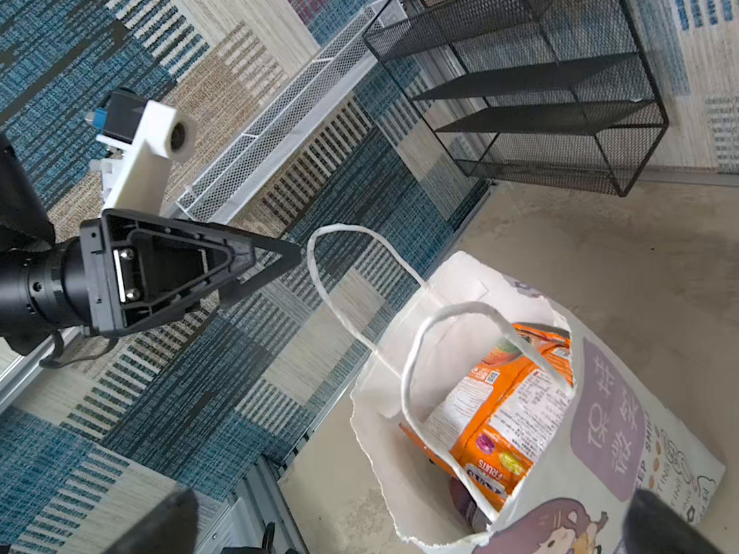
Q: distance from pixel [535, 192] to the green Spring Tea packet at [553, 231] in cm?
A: No green Spring Tea packet in view.
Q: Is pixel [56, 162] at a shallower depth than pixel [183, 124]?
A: No.
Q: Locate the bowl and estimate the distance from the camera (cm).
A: No bowl in view.
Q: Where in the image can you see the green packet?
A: Green packet not found.
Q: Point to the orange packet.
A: [508, 405]
